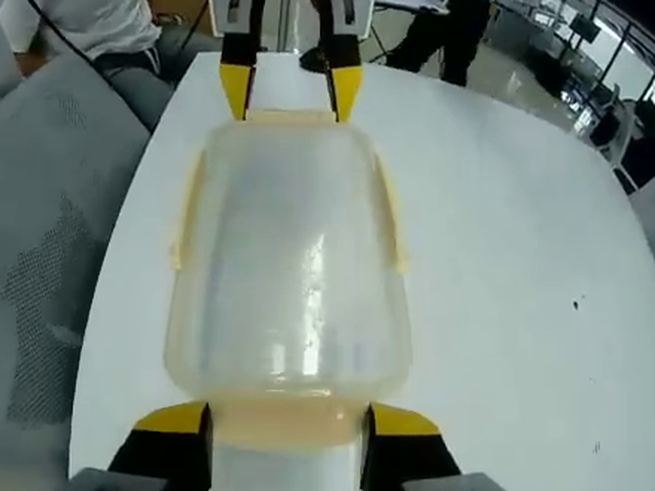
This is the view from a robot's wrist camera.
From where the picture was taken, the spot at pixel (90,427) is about 17.2 cm away.
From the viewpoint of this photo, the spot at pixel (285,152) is 20.0 cm away.
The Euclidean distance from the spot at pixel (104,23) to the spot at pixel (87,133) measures 68.6 cm.
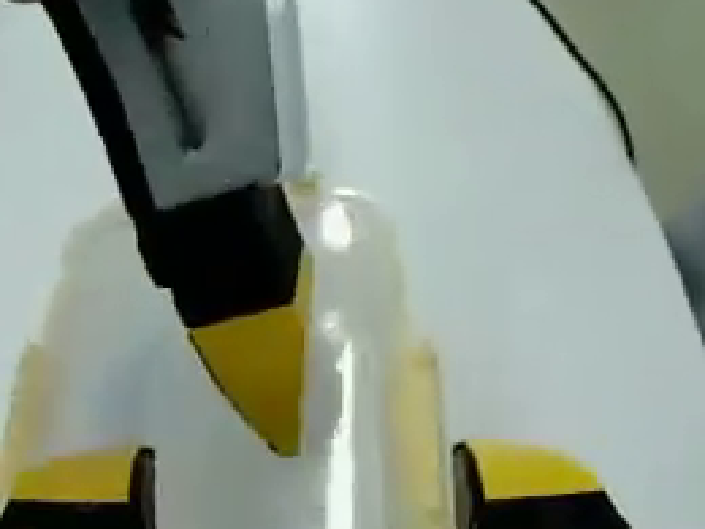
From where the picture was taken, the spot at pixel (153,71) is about 7.8 cm away.
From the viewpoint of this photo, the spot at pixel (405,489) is 20.0 cm away.
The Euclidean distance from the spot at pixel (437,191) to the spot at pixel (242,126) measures 19.9 cm.
